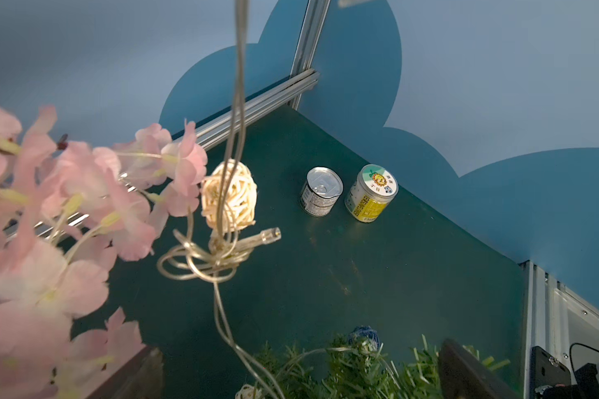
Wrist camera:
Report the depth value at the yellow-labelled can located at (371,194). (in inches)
That's 21.8 in.

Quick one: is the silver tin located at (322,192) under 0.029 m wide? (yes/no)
no

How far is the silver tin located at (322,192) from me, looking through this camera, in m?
I'd say 0.537 m.

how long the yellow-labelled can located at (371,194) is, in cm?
My estimate is 11.5 cm.

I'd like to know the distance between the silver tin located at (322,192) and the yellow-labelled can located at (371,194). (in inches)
Roughly 4.0 in in a straight line.

